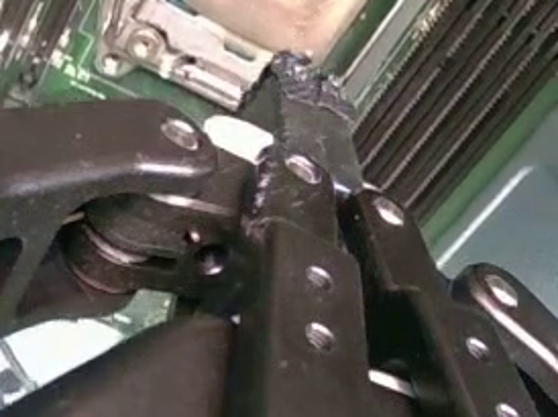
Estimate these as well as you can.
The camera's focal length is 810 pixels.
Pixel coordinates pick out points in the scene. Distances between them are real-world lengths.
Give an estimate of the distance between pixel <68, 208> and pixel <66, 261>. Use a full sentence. Going straight from pixel <68, 208> to pixel <66, 261> covers 0.014 m.
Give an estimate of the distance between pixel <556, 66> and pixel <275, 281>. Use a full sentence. Going straight from pixel <556, 66> to pixel <275, 281> covers 0.167 m.
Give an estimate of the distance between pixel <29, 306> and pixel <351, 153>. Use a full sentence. Going straight from pixel <29, 306> to pixel <351, 153> covers 0.065 m.
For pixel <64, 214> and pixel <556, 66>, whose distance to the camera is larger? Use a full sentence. In terms of distance to the camera, between pixel <64, 214> and pixel <556, 66> the larger belongs to pixel <556, 66>.
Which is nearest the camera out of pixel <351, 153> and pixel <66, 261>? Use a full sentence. Between pixel <351, 153> and pixel <66, 261>, the one closer to the camera is pixel <66, 261>.
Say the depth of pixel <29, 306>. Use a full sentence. The photo places pixel <29, 306> at a depth of 0.100 m.
